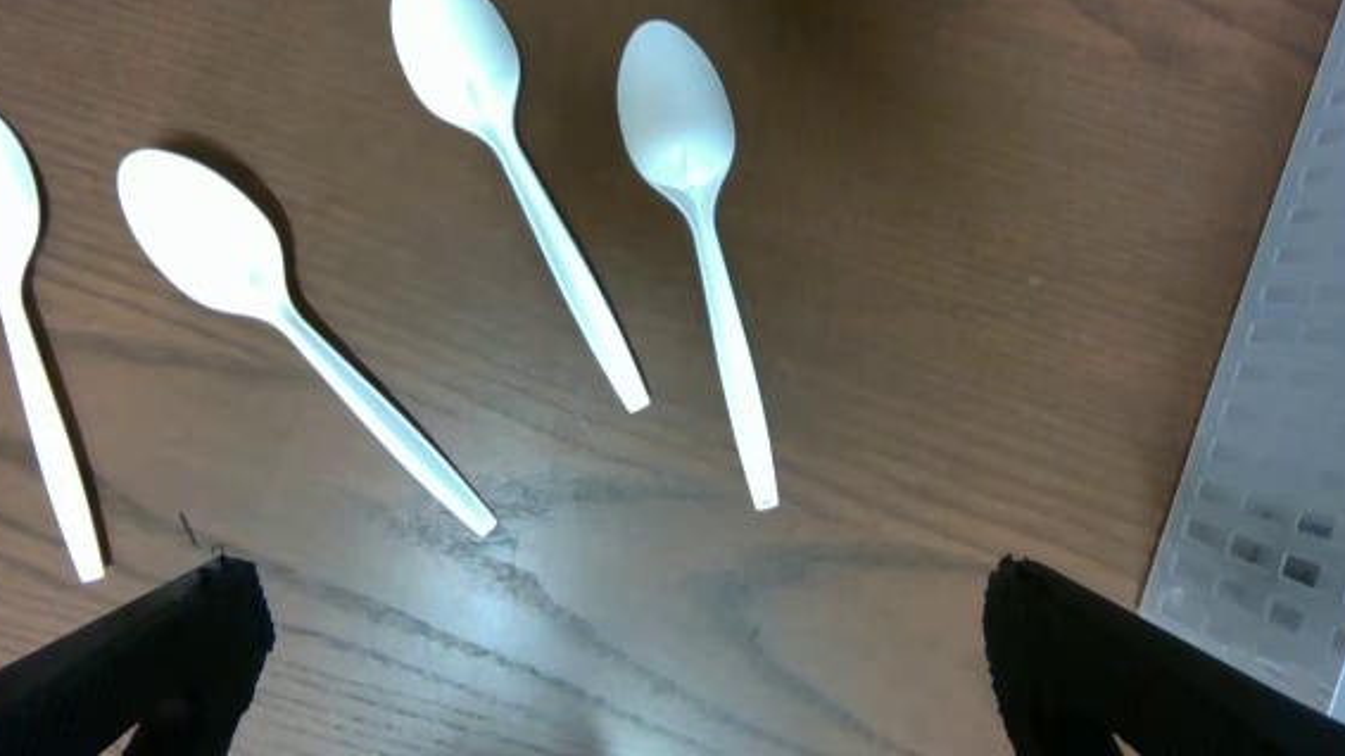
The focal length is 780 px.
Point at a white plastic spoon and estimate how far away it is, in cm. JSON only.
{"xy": [200, 229], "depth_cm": 25.6}
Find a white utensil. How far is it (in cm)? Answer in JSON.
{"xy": [459, 63], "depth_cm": 25.6}
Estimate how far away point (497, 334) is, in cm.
26.4
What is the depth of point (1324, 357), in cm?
22.5
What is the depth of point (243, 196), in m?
0.261
